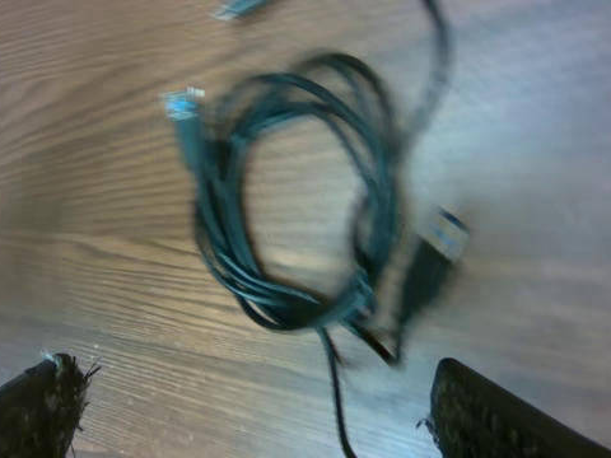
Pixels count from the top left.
The surface at (110, 136) is at a depth of 27.9 centimeters.
The surface at (424, 358) is at a depth of 21.9 centimeters.
The surface at (311, 344) is at a depth of 23.9 centimeters.
The surface at (195, 125) is at a depth of 25.2 centimeters.
The surface at (153, 375) is at a depth of 28.0 centimeters.
The surface at (57, 157) is at a depth of 29.8 centimeters.
